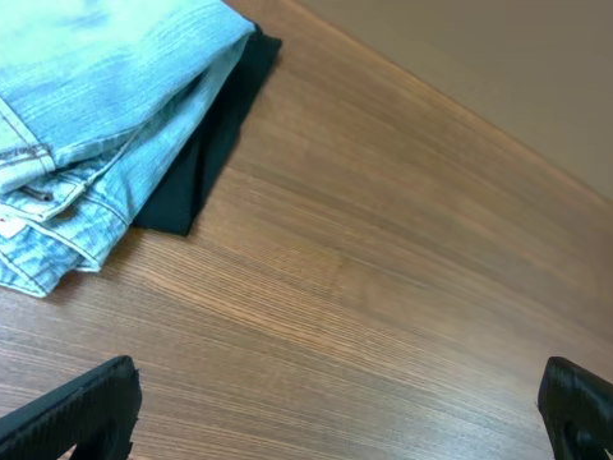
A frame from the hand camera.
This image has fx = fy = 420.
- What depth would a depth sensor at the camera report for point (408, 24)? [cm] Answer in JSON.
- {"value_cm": 48.6}
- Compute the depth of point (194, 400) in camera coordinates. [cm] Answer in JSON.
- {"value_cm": 34.7}
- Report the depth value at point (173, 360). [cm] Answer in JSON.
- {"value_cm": 35.0}
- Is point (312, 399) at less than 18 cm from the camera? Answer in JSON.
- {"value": false}
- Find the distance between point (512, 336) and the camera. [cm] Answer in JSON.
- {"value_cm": 47.9}
